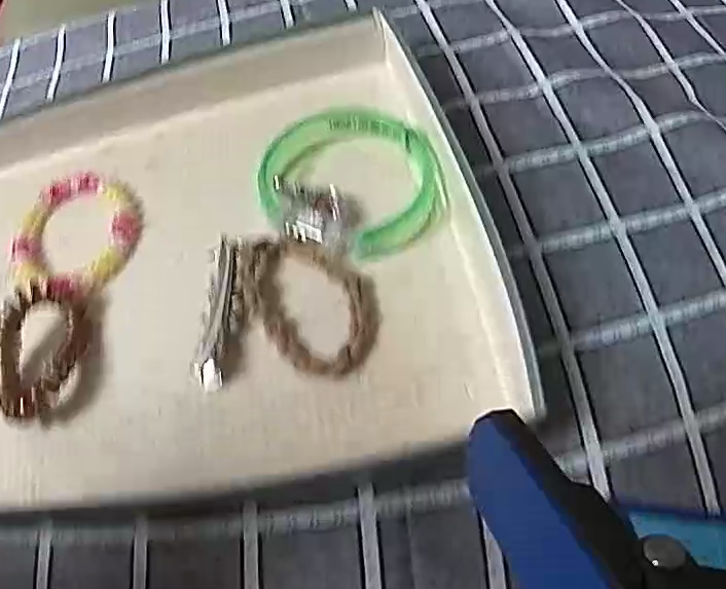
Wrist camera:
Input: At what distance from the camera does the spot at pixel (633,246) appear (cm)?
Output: ~24cm
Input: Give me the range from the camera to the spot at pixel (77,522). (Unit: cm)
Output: ~20cm
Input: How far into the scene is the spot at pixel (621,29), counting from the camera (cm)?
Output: ~31cm
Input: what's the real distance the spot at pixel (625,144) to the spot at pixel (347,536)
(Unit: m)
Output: ~0.20m
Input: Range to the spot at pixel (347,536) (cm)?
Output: ~20cm
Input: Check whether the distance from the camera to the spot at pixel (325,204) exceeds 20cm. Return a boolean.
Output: true
